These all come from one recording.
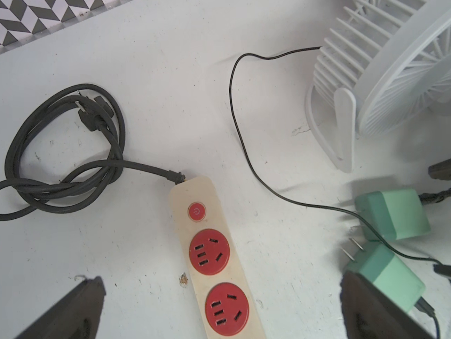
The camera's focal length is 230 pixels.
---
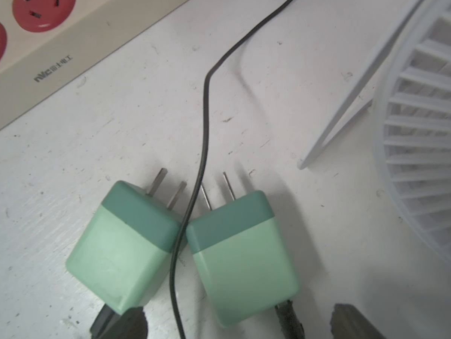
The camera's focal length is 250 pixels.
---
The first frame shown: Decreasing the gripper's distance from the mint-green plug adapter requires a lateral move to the right.
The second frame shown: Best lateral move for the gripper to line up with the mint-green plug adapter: left.
